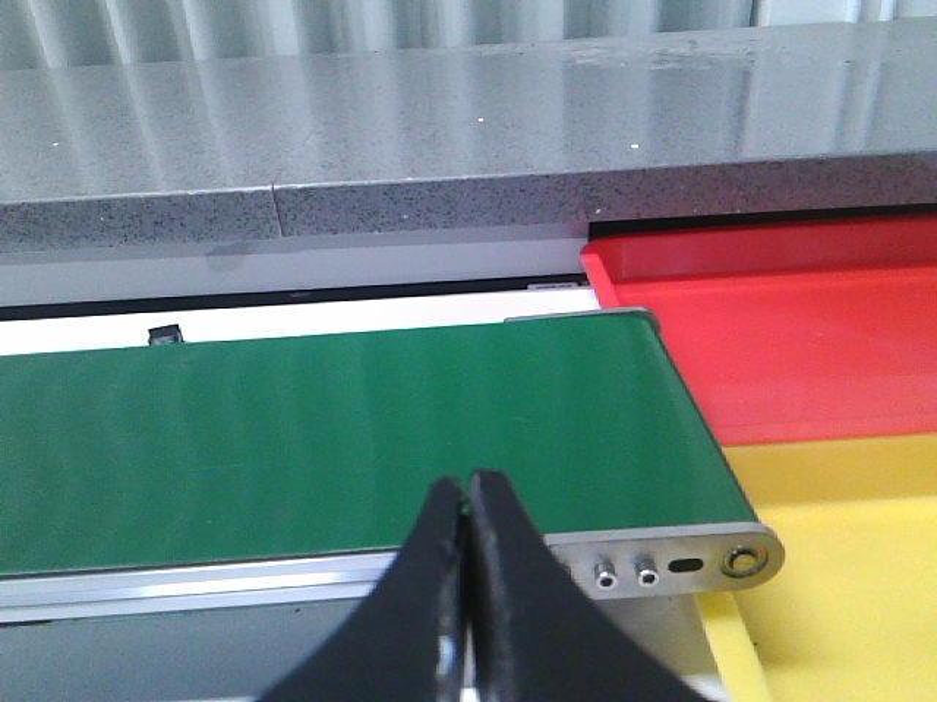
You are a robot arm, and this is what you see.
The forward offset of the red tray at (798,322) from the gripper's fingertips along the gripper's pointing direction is 359 millimeters.
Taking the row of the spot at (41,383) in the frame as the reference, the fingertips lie below it.
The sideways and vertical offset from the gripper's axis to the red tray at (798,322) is 217 millimeters to the right and 91 millimeters down.
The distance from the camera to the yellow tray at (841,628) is 281 millimeters.
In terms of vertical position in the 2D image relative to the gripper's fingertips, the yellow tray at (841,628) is further down.
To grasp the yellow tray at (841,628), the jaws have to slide right.
